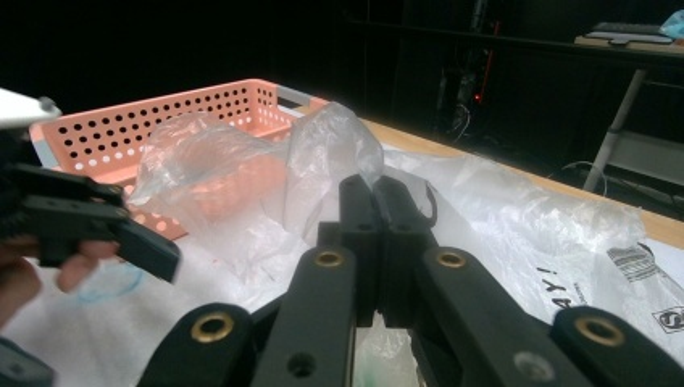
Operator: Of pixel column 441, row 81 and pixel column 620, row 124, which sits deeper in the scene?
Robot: Pixel column 441, row 81
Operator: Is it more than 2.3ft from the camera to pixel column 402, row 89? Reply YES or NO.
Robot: YES
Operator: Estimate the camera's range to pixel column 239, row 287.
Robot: 0.9ft
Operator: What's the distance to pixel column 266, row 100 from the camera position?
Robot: 1.8ft
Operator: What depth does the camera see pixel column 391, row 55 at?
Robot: 4.5ft
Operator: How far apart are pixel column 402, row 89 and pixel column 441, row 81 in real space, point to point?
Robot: 1.0ft
